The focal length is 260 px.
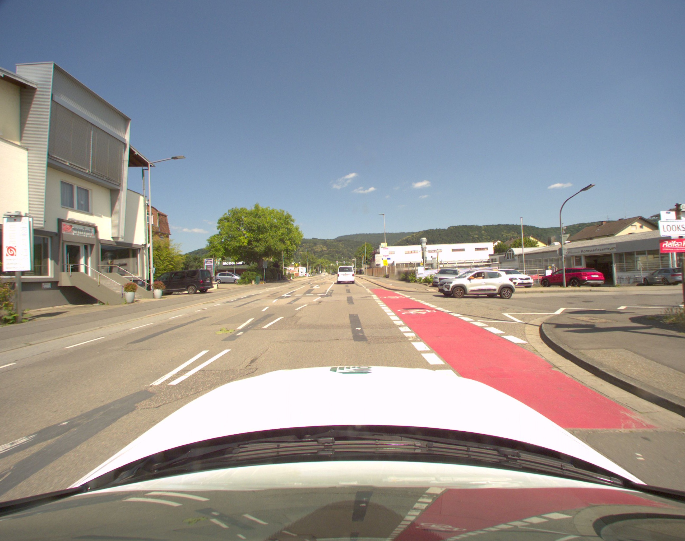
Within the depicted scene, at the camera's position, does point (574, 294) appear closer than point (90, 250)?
Yes

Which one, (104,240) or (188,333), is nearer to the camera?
(188,333)

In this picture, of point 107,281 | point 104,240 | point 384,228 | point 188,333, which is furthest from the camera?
point 384,228

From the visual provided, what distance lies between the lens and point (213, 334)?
6348mm

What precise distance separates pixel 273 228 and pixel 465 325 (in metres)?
34.0

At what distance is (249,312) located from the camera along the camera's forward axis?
32.0ft

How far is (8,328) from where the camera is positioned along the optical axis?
8520 mm

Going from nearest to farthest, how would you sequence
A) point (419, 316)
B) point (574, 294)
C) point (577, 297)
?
point (419, 316) → point (577, 297) → point (574, 294)

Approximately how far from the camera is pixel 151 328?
26.0ft

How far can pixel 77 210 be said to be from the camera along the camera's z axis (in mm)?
16125

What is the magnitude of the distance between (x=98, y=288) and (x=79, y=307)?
1443mm

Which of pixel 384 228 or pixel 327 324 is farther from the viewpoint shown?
pixel 384 228

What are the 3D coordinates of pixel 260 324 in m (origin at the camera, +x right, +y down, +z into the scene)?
(-2.51, 1.57, 7.41)

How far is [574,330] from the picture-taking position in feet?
17.1

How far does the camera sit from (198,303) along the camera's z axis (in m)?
15.3

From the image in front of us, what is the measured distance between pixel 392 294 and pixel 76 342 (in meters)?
12.9

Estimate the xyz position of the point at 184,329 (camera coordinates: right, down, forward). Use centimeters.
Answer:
(-462, 170, 727)

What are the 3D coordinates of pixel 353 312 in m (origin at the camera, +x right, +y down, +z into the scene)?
(0.22, 1.49, 8.80)

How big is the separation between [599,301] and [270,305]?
14054 mm

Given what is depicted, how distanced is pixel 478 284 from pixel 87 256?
2398cm

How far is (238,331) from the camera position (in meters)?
6.59

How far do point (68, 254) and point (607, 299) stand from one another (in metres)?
28.5

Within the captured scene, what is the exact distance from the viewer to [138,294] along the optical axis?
16.9 metres
